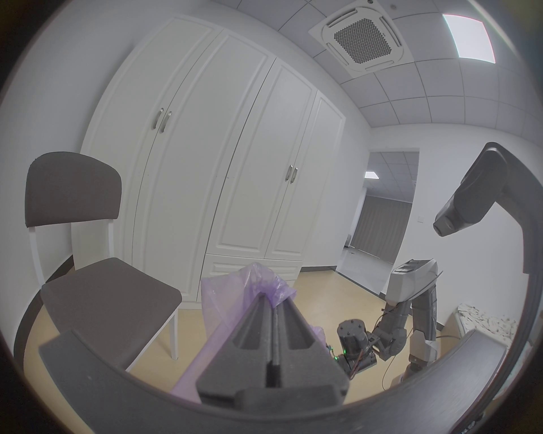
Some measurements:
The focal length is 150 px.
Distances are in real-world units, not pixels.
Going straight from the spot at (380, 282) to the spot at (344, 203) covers 185 centimeters.
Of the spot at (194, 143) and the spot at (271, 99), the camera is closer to the spot at (194, 143).
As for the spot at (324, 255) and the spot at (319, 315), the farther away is the spot at (324, 255).
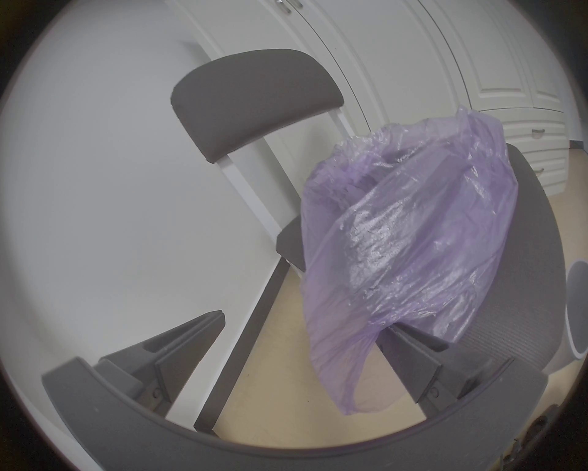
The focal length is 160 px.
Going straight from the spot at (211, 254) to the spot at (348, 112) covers 73 centimeters.
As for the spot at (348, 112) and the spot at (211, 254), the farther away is the spot at (211, 254).
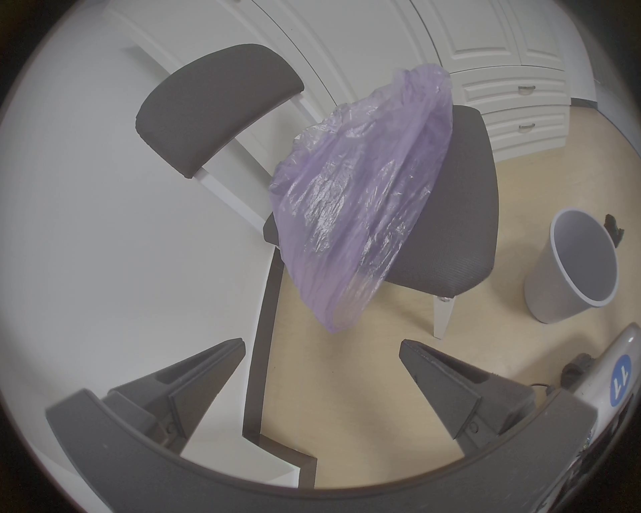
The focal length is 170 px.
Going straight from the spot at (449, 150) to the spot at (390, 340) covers 51 centimeters.
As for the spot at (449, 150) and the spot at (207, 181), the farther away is the spot at (207, 181).
